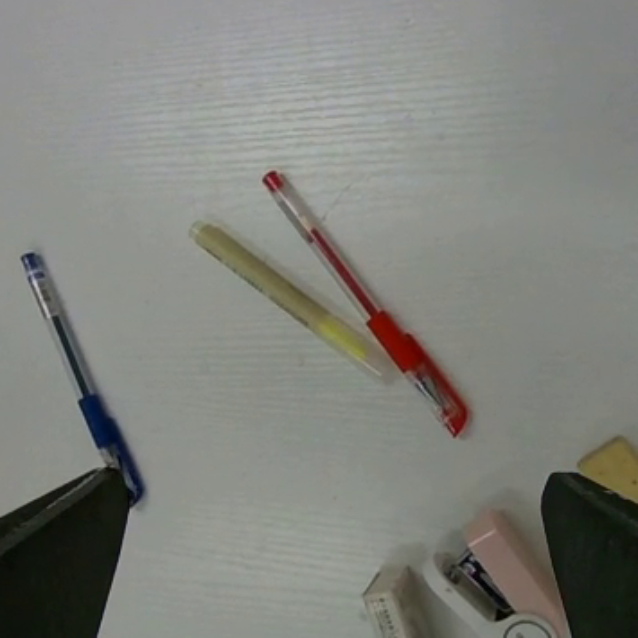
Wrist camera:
how much further forward from the gripper tips to the red pen at pixel (401, 345)
[A] 6 in [B] 3 in
Answer: A
How far should I advance the hand so its fingertips are level with the blue pen at pixel (103, 426)?
[A] 6 in [B] 12 in [C] 3 in
Answer: A
How far do I shift left or right to line up with the blue pen at pixel (103, 426)?
[A] 5 in right [B] 5 in left
Answer: B
How should I move, left or right, to get my gripper in line with the red pen at pixel (401, 345)?
[A] right [B] left
Answer: A
